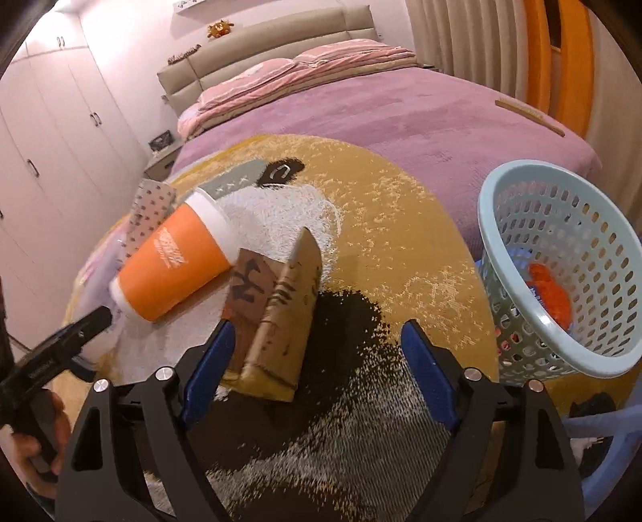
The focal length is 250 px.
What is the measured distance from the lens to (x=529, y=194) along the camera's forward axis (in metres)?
0.24

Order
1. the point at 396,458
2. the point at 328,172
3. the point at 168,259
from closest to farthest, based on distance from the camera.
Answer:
the point at 396,458, the point at 168,259, the point at 328,172

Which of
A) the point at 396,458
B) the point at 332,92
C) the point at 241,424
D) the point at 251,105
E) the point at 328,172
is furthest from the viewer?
the point at 251,105

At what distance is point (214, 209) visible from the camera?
17.6 centimetres

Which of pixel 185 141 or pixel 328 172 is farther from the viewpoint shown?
pixel 185 141

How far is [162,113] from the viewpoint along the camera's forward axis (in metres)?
1.64

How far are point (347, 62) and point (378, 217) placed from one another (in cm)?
166.4

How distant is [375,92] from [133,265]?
121.7cm

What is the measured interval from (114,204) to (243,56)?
151.8cm

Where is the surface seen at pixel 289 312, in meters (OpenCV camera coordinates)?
(-0.016, 0.026, 0.121)

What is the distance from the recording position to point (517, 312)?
0.521 ft

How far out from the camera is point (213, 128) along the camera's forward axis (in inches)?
50.02

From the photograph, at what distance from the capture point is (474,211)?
0.41 m

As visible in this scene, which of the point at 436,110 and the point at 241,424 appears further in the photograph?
the point at 436,110

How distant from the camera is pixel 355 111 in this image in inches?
32.96

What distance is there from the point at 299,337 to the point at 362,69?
1.77 metres

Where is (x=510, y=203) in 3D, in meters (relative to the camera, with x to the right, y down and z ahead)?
(0.246, -0.075, 0.245)

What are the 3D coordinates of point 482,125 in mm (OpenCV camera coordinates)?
(539, -454, 605)

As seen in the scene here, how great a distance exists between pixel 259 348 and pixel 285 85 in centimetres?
161.9

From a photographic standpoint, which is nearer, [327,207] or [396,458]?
[396,458]

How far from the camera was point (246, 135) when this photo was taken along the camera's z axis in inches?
37.74

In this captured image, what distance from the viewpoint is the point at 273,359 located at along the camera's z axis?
0.349 feet

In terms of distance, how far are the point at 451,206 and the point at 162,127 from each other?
248.9 cm
